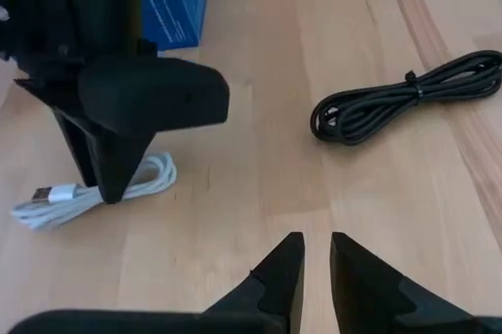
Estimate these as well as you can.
[request] How much more forward travel do the fingers need to be level with the blue box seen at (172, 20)? Reply in plain English.
[reply] The blue box is 24.1 cm ahead.
[request] What's the image-vertical offset of the blue box from the gripper's line in the wrist camera? Reply in plain English.
[reply] Approximately 9.8 cm up.
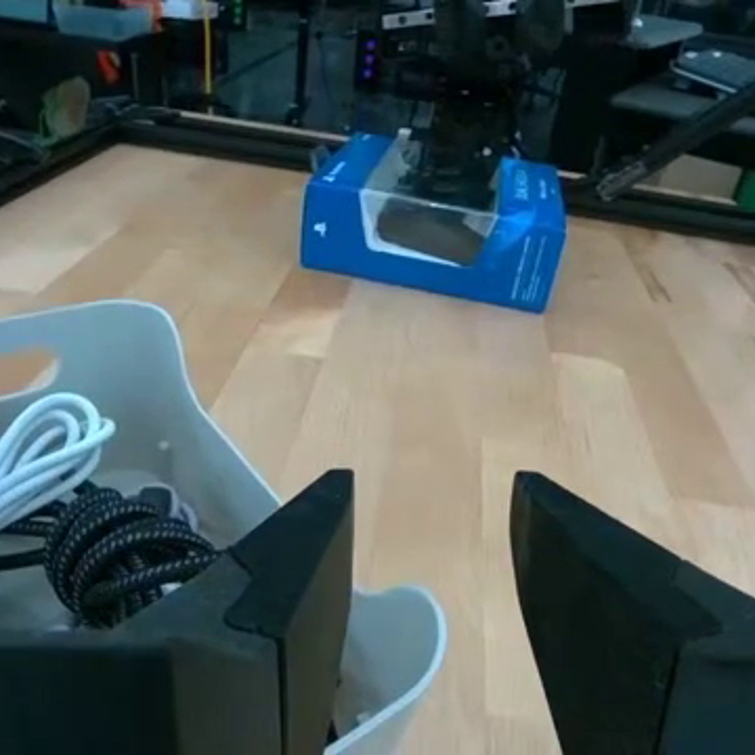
[request] How much more forward travel do the fingers need to be level with the blue box seen at (475, 252)? Reply in plain English.
[reply] The blue box seen at (475, 252) is 40.9 cm ahead.
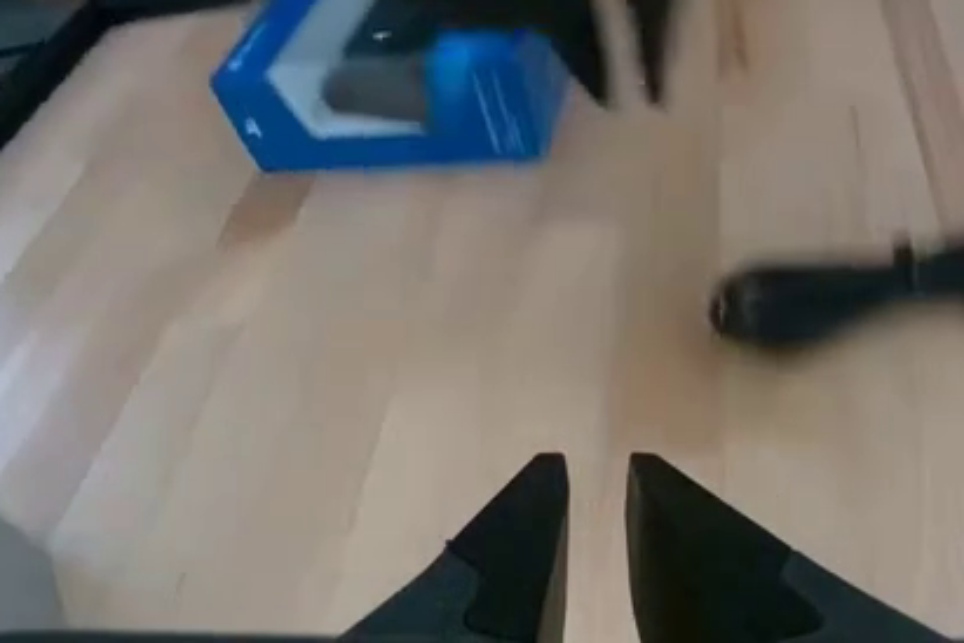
[request] How much more forward travel do the fingers need to be level with the blue box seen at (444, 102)? Reply in plain English.
[reply] The blue box is 34.1 cm ahead.
